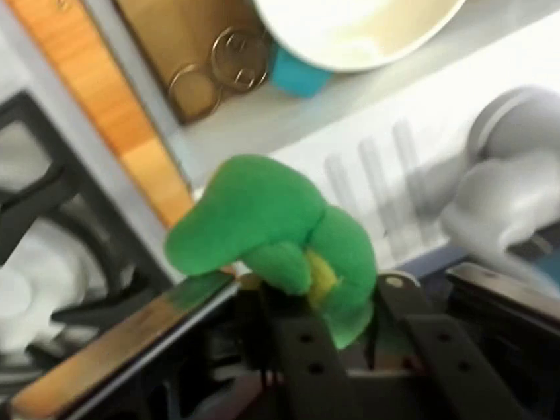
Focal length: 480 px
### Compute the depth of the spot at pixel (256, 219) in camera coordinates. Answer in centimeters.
Roughly 12.2 cm.

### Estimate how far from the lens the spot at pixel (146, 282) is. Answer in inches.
Roughly 8.8 in.

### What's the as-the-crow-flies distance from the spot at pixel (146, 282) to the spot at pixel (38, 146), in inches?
Roughly 3.1 in.

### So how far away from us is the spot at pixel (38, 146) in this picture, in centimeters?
Roughly 18.3 cm.

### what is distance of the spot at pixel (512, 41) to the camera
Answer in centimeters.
Roughly 23.8 cm.

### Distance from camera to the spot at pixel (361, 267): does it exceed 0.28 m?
No.

